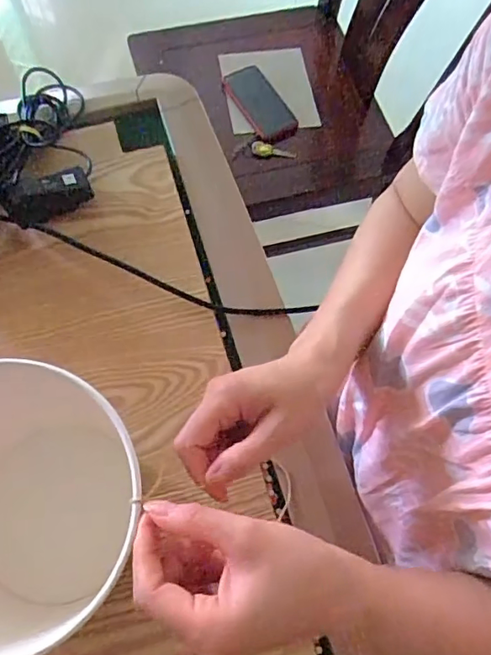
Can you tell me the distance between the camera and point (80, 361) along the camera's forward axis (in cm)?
45.3

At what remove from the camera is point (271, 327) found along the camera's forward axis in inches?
19.07

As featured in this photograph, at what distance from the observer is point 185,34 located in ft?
3.492

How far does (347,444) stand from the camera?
0.472 metres

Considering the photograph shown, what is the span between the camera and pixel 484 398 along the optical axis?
0.307 metres

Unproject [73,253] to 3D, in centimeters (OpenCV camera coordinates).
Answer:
(-16.1, -6.9, 48.5)

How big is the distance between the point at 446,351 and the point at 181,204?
0.957 ft

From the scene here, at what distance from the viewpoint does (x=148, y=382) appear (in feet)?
1.465

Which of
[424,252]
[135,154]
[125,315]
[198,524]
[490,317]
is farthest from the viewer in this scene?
[135,154]

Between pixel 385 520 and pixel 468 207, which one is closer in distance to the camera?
pixel 468 207

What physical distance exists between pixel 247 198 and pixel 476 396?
0.724 metres

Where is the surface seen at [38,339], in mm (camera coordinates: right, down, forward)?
(-185, 11, 461)

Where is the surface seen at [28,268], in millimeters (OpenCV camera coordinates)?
(-204, -55, 487)

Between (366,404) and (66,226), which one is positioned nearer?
(366,404)

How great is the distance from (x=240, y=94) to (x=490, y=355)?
81.8cm

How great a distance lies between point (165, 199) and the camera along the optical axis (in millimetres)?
510

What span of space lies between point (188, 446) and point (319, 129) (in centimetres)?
81.9

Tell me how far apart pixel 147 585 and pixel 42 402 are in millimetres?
203

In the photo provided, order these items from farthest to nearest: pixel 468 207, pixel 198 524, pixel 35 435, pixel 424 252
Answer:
pixel 35 435 > pixel 424 252 > pixel 468 207 > pixel 198 524

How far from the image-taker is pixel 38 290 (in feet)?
1.575

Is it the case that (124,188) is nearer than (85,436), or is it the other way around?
(85,436)

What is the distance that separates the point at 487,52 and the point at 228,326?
0.280m

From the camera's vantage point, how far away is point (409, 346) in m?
0.349
